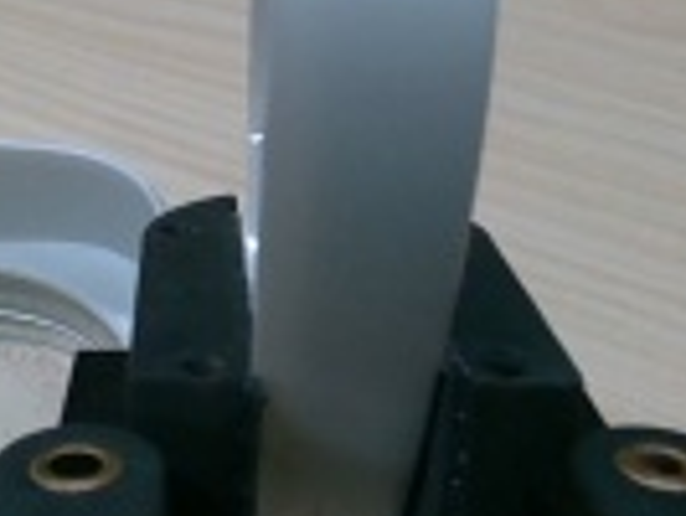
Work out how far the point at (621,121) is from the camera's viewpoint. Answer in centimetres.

Looks like 32.1 cm.

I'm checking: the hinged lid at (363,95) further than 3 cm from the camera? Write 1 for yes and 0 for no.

1

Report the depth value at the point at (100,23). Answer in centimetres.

That's 35.4 cm.

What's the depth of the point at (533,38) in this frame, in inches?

The depth is 13.7 in.

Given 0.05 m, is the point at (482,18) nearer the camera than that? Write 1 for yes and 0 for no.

0

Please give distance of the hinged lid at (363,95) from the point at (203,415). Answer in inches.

It comes to 1.0 in.

